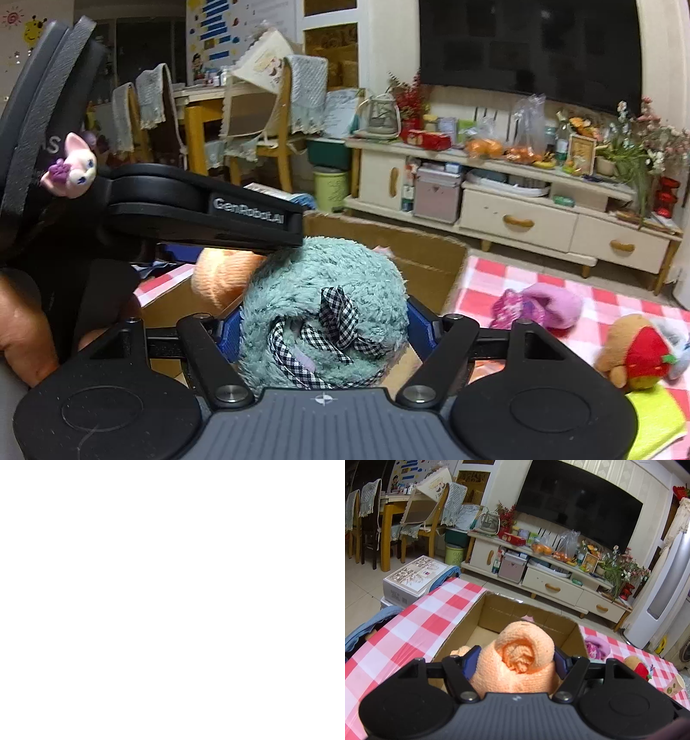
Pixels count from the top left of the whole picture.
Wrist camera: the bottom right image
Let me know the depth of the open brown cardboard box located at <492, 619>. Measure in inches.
Approx. 13.7 inches
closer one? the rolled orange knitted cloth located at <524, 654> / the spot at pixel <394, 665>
The rolled orange knitted cloth located at <524, 654>
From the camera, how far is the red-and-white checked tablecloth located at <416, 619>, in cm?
Approx. 31.5 centimetres
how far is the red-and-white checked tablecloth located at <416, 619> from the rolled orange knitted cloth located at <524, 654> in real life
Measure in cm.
Approx. 31.0 centimetres
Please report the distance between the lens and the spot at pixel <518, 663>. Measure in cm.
Approx. 11.0 centimetres
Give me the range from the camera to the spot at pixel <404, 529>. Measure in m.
Approx. 1.092 metres
